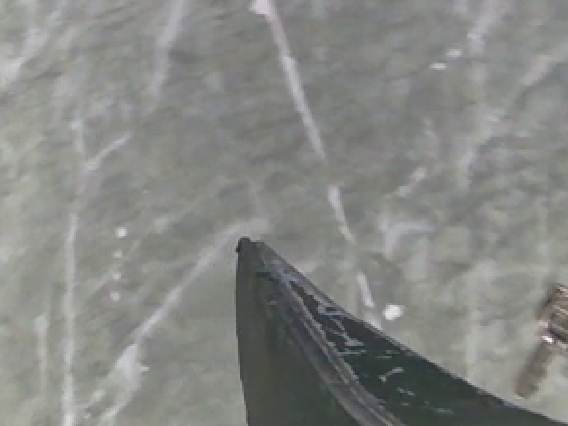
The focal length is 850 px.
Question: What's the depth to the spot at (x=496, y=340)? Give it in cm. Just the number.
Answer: 40.0

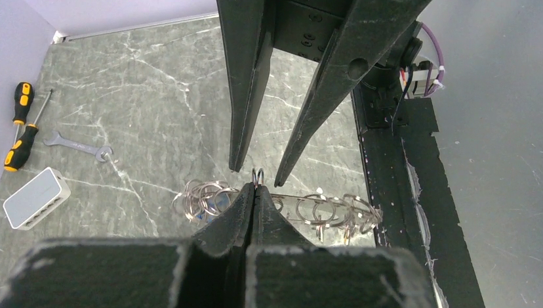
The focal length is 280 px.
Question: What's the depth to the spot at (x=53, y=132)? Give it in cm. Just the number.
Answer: 58.5

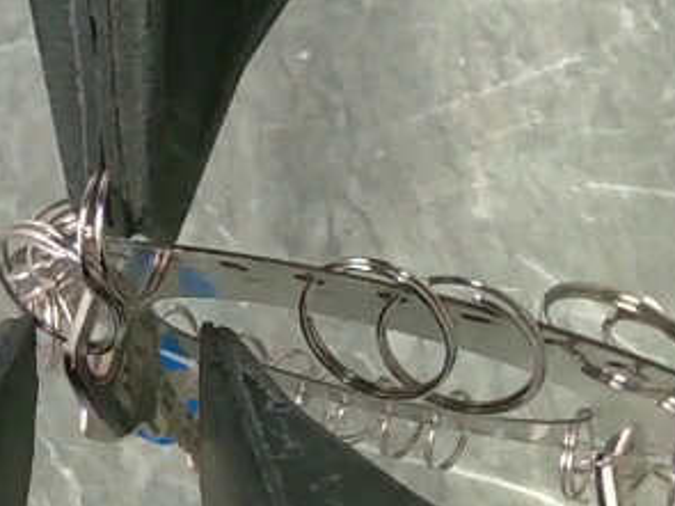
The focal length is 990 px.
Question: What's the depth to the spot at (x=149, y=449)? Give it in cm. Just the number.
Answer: 47.8

